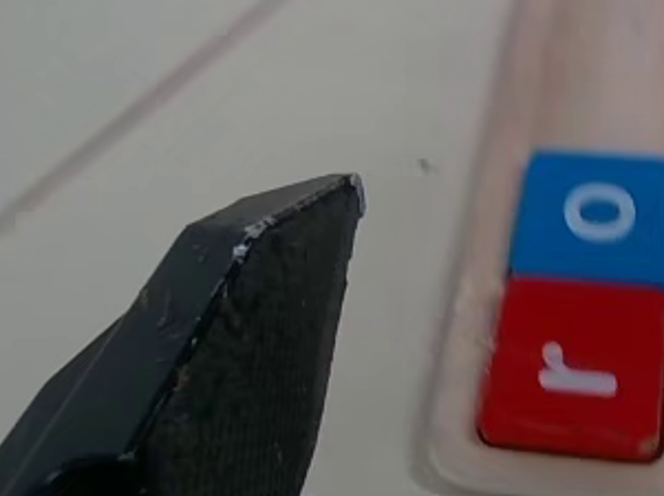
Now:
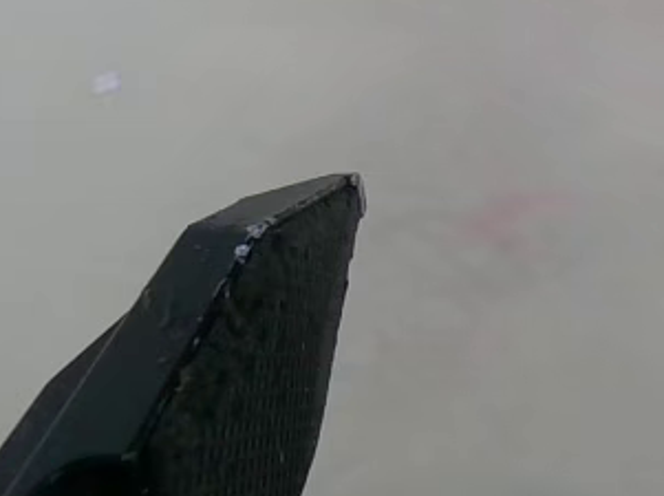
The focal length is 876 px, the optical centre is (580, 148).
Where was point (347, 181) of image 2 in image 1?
on the gripper
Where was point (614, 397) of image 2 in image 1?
out of view
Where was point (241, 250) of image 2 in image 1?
on the gripper
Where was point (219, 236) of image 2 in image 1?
on the gripper
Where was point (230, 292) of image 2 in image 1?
on the gripper
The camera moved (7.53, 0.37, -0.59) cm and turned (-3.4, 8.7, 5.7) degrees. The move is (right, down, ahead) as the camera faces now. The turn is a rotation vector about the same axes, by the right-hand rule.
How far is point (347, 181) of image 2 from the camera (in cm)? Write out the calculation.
In image 1: it moves with the camera, so can't triangulate
Depth by eye ≈ 9.6 cm
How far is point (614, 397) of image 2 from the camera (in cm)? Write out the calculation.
In image 1: out of view, so can't triangulate
Depth by eye ≈ 15.2 cm
